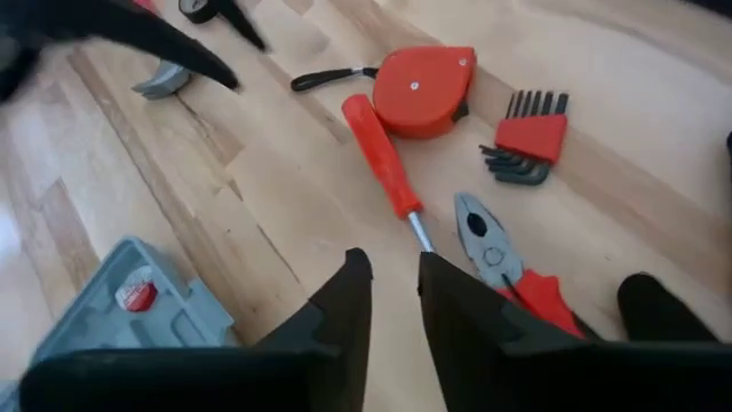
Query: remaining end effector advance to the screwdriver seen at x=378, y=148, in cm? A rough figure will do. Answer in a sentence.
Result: In the pointing direction, the distance still to close between the jaws and the screwdriver seen at x=378, y=148 is 13 centimetres.
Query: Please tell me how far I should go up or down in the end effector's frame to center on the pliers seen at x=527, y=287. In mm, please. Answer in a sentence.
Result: The up/down move of the end effector in its own frame that lines it up with the pliers seen at x=527, y=287 is 45 millimetres down.
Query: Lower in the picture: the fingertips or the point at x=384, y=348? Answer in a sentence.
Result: In the picture, the point at x=384, y=348 appears lower than the fingertips.
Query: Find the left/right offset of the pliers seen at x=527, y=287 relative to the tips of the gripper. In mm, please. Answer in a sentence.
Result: Laterally, the pliers seen at x=527, y=287 lies away from the gripper tips by 70 millimetres right.
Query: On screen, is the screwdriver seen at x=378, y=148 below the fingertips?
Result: No.
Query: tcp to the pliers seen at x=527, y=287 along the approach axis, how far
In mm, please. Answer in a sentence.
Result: In the gripper's forward direction, the gap from the tips to the pliers seen at x=527, y=287 measures 60 millimetres.
